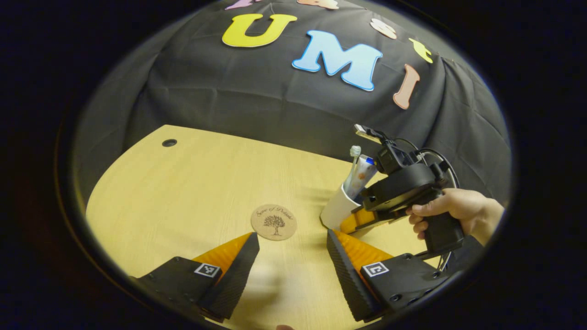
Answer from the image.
### Looking at this photo, is pixel (311, 87) farther from the camera than pixel (174, 134)?
yes

### Tell me the distance from the camera to pixel (350, 108).
668 millimetres

### What's the depth to pixel (216, 149)?
468 millimetres

### Report the depth value at pixel (333, 68).
538 millimetres

### In this photo, does pixel (219, 256) lie less than 40 millimetres from the point the shot was taken from?
no

### I'm wondering how far pixel (219, 256) is from pixel (350, 108).
816 millimetres

### Are the camera and pixel (227, 147) more than 1000 millimetres apart?
no

